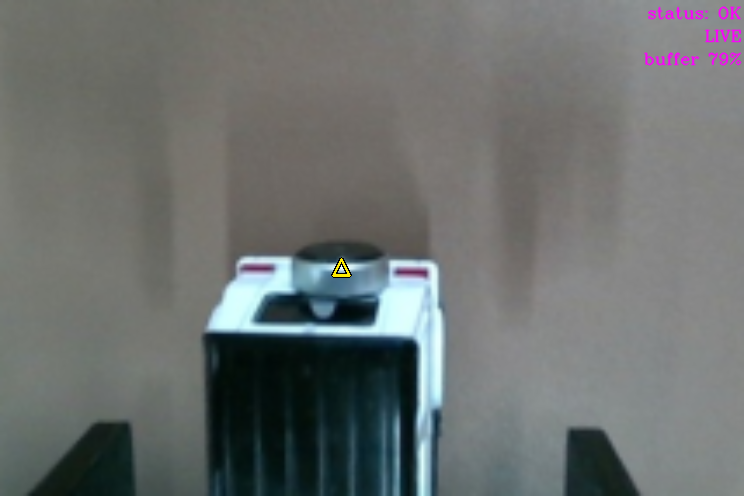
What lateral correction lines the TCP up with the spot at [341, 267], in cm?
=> 0.2 cm left.
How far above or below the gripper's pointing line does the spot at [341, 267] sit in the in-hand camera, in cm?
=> 4.2 cm up.
